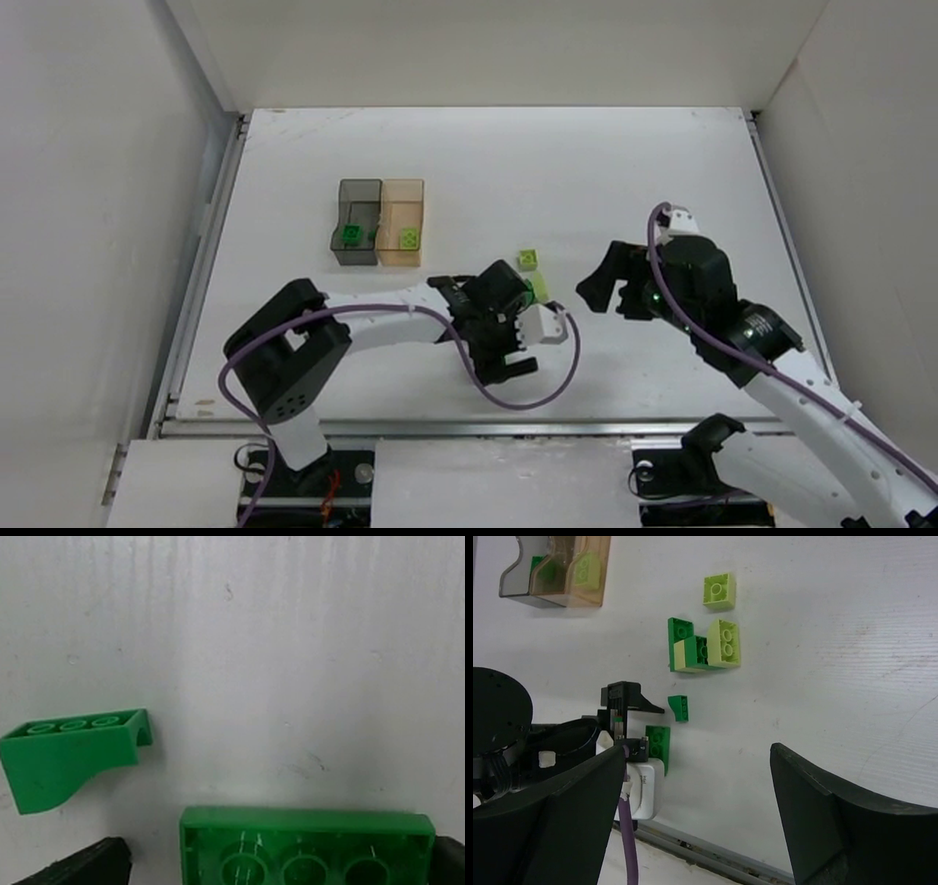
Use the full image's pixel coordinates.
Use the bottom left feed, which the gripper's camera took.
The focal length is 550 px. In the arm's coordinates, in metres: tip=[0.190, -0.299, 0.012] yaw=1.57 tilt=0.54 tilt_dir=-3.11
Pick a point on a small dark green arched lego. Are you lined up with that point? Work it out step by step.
Small dark green arched lego: at (69, 755)
Going straight down, the gripper lands at: (273, 848)
Error right in the image ~ -0.046 m
Error up in the image ~ 0.031 m
Image right, in the arm's axes = (cos(yaw), sin(yaw)) = (cos(1.57), sin(1.57)) = (0.001, 1.000)
Image up, in the arm's axes = (-sin(yaw), cos(yaw)) = (-1.000, 0.001)
Move = error right * image right + error up * image up = -0.046 * (0.001, 1.000) + 0.031 * (-1.000, 0.001) = (-0.031, -0.046) m
Target = tip + move = (0.190, -0.299) + (-0.031, -0.046) = (0.159, -0.345) m
Distance to move = sqrt((-0.031)**2 + (-0.046)**2) = 0.055 m
Lined up (within 0.02 m)? 0.055 >= 0.02, so no
